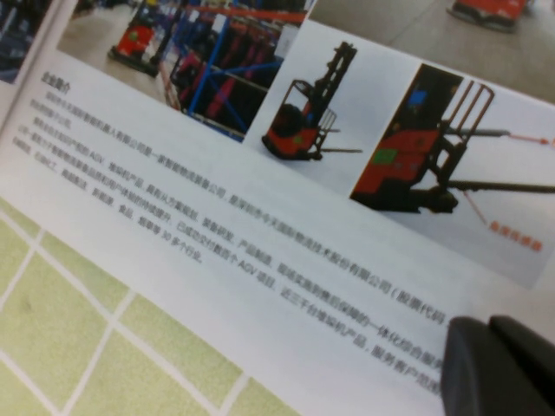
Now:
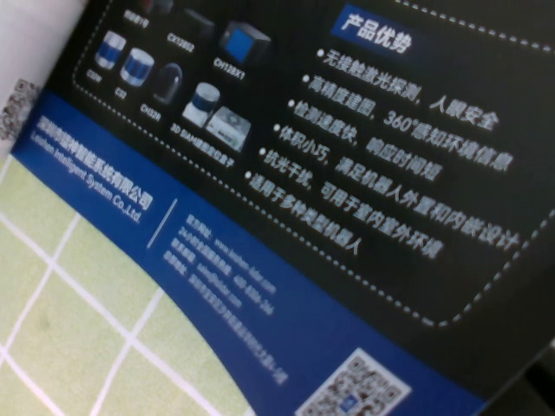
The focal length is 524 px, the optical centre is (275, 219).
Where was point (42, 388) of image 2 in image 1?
[24, 370]
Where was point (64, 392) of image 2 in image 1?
[46, 374]
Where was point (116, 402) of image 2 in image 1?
[99, 384]
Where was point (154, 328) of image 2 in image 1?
[138, 311]
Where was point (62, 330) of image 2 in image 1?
[44, 312]
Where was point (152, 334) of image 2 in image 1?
[135, 317]
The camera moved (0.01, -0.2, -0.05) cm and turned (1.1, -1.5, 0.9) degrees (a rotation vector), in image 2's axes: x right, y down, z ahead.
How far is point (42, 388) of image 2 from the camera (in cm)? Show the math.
Same point in image 1: (24, 370)
Lens distortion: small
With the camera's turn undone = (24, 370) rotated by (-1.1, 1.5, -0.9) degrees = (42, 383)
Disparity in y = 383 - 388 = -5 px, too small to triangulate
Depth ≈ 19.7 cm
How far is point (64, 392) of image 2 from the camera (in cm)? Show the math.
Same point in image 1: (46, 374)
Lens distortion: small
With the camera's turn undone = (46, 374) rotated by (-1.1, 1.5, -0.9) degrees = (63, 387)
Disparity in y = 387 - 392 = -5 px, too small to triangulate
Depth ≈ 19.2 cm
